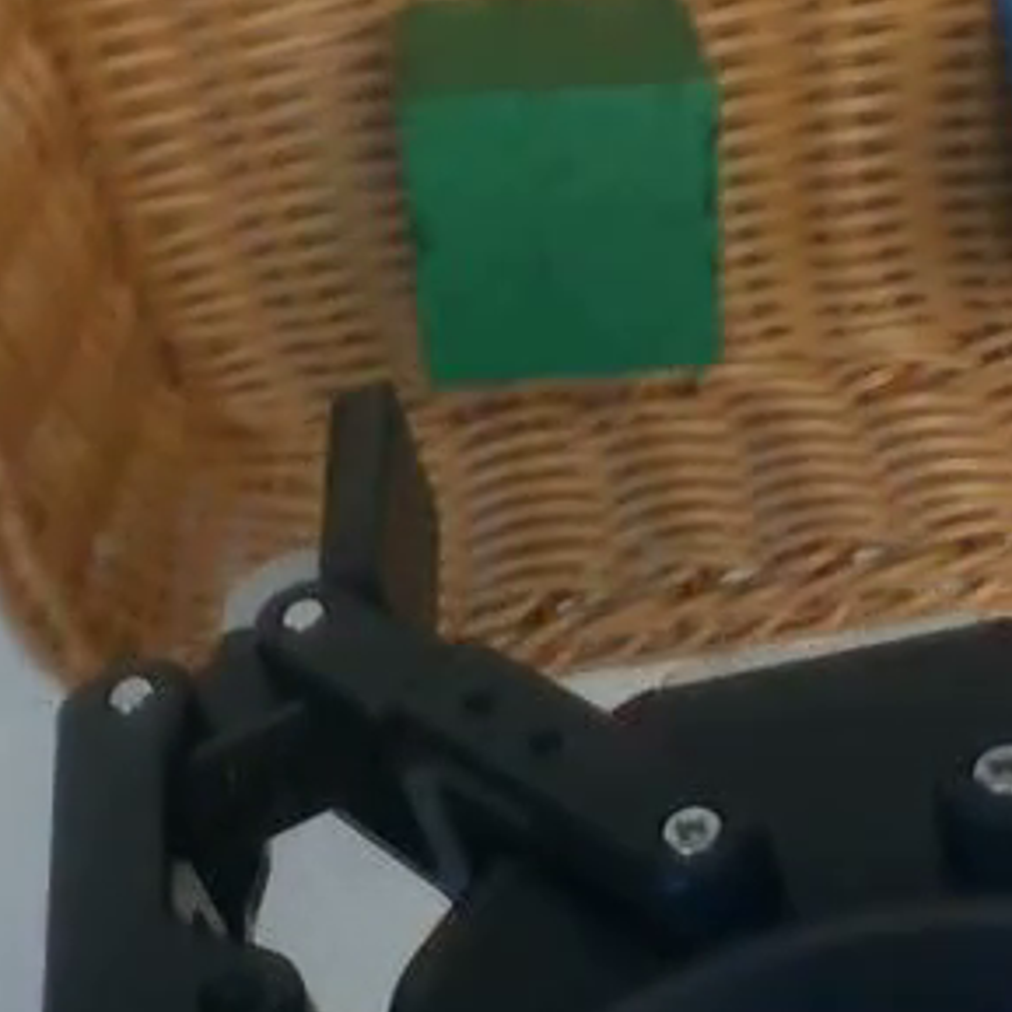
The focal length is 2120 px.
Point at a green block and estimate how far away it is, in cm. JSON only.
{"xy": [555, 113], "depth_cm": 32.5}
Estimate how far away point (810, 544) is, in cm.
38.0
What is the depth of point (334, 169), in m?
0.384
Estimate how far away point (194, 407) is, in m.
0.407
